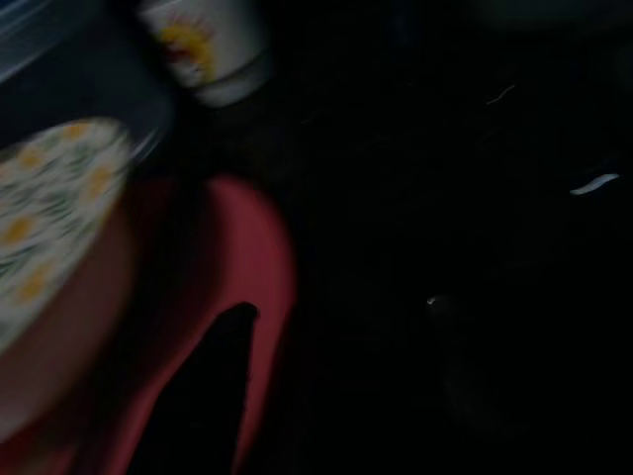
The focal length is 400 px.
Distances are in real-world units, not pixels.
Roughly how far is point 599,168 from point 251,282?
0.152m

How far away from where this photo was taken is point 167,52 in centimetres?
29.7

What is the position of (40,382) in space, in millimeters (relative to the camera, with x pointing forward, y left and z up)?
(135, 94, -49)

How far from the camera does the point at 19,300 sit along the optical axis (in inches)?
5.53

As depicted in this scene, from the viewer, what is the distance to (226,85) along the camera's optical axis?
304mm

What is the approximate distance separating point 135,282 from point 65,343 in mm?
36

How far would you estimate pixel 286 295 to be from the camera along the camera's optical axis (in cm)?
15.5

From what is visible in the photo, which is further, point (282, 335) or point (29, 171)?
point (29, 171)

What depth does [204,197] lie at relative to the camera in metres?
0.215

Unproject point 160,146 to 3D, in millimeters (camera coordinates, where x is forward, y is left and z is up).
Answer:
(290, 115, 67)

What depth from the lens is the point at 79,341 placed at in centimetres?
14.3

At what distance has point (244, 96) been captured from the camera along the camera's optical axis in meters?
0.307

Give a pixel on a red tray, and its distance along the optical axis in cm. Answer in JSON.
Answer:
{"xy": [251, 257], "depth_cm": 17.5}

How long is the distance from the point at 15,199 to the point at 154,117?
0.116 meters

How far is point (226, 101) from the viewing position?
1.025 feet

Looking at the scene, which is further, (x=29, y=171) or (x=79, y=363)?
(x=29, y=171)

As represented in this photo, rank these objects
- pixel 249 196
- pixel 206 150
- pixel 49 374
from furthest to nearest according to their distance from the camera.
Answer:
pixel 206 150 > pixel 249 196 > pixel 49 374

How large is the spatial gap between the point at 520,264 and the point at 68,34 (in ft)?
0.883
